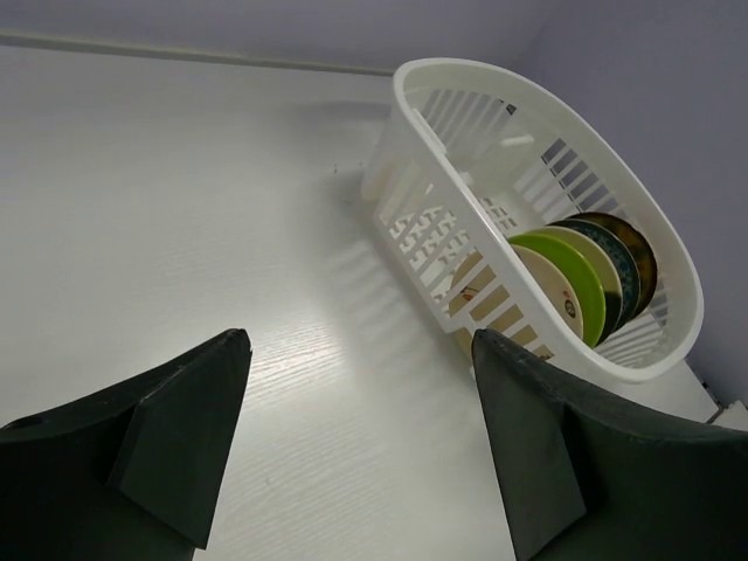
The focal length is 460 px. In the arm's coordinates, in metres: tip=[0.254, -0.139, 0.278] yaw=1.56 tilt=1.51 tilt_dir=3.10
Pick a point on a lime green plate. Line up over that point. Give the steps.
Lime green plate: pixel (569, 262)
Spot straight below the gripper: (224, 491)
Error right in the picture ~ 0.276 m
Error up in the picture ~ 0.211 m
Picture right, in the arm's axes = (cos(yaw), sin(yaw)) = (cos(1.56), sin(1.56)) = (0.011, 1.000)
Picture up, in the arm's axes = (-sin(yaw), cos(yaw)) = (-1.000, 0.011)
Move = error right * picture right + error up * picture up = 0.276 * (0.011, 1.000) + 0.211 * (-1.000, 0.011) = (-0.208, 0.278) m
Goal = tip + move = (0.254, -0.139) + (-0.208, 0.278) = (0.046, 0.139) m
Distance to move = sqrt((-0.208)**2 + 0.278**2) = 0.347 m
Lined up before moving (within 0.02 m)? 0.347 >= 0.02, so no
